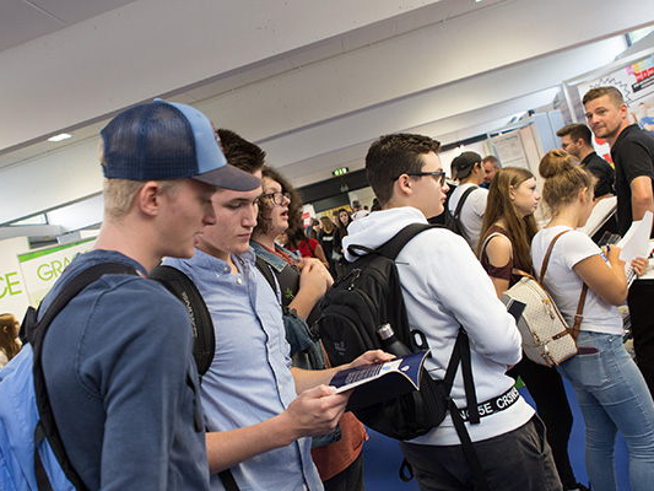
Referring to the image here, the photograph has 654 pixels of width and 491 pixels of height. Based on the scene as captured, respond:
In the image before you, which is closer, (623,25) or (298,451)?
(298,451)

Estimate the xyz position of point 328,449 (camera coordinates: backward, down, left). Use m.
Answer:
(-1.73, 0.73, 0.00)

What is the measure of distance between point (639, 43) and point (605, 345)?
690cm

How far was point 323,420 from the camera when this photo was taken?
1038 mm

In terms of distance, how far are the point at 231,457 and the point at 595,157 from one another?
404 centimetres

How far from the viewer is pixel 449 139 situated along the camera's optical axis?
14.7 m

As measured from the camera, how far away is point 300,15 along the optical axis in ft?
13.5

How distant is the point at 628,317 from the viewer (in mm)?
2803

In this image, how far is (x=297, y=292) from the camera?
203 cm

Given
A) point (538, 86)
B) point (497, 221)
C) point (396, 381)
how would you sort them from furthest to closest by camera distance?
1. point (538, 86)
2. point (497, 221)
3. point (396, 381)

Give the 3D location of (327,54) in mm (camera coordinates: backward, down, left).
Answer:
(-6431, -2542, -1)

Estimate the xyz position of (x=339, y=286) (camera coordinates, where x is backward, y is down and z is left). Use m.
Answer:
(-1.59, 0.14, -0.04)

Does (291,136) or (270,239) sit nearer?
(270,239)

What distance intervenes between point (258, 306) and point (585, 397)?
1643 mm

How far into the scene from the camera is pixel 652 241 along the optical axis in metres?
2.74

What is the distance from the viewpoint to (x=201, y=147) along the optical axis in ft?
2.79

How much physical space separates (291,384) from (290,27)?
3550mm

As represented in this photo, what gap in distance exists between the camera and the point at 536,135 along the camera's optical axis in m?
7.55

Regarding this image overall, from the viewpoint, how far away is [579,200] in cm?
222

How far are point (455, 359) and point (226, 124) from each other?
243 inches

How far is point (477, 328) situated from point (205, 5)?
388 cm

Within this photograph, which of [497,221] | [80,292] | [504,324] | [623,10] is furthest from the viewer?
[623,10]

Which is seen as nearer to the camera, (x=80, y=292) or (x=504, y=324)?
(x=80, y=292)
